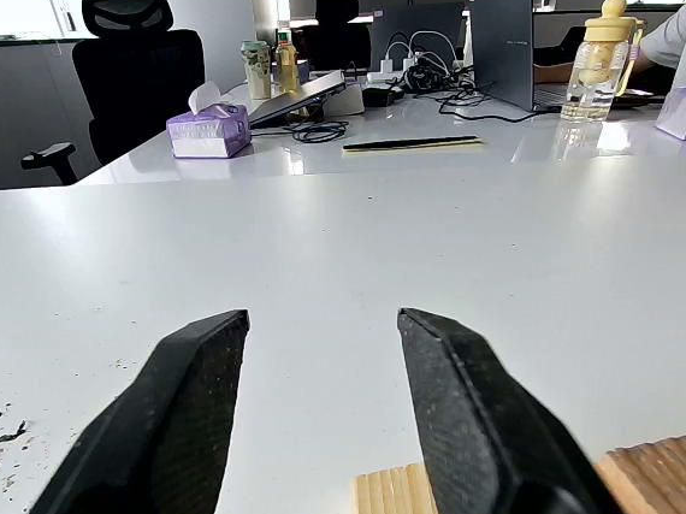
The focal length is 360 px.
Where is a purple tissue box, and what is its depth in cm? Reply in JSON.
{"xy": [207, 130], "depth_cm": 61.7}
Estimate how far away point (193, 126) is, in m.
0.62
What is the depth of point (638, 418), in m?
0.18
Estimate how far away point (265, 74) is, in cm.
100.0
